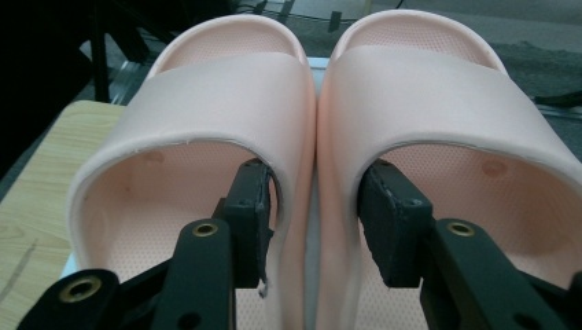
Question: From this vantage point, how far off is point (111, 79)? Answer in a sentence.
Answer: I'd estimate 136.8 cm.

Question: point (72, 63) or point (29, 216) nearer to camera
Answer in a sentence.
Answer: That's point (29, 216).

Question: Can you tell how far point (26, 296) is from the camera? Answer in a sentence.
Answer: Point (26, 296) sits about 31.8 cm away.

Question: I'm wondering how far point (29, 216) is from point (26, 296). Tell me briefly.
Answer: Roughly 9.5 cm in a straight line.

